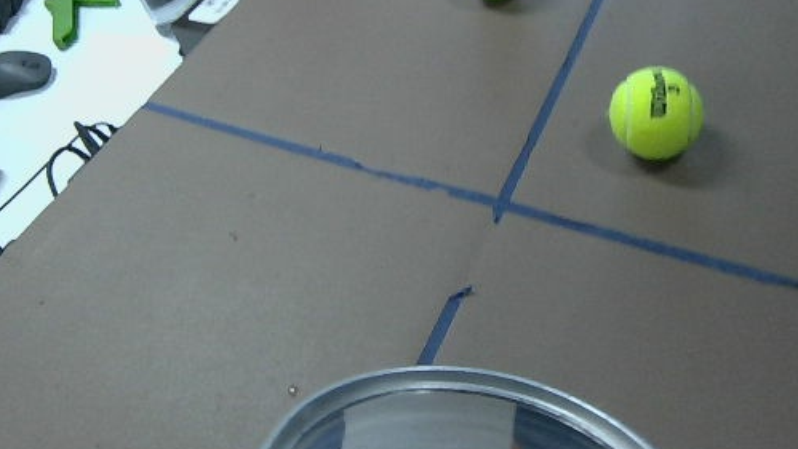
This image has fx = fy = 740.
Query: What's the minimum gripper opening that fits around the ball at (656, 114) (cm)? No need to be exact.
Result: It's about 7 centimeters across.
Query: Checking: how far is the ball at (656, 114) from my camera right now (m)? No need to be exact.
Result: About 0.55 meters from the camera.
